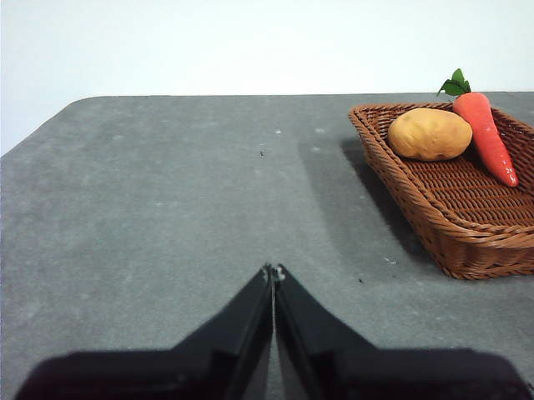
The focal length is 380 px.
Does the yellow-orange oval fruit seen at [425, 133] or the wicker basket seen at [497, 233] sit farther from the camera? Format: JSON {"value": "yellow-orange oval fruit"}
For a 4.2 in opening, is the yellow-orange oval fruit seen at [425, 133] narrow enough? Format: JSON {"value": true}
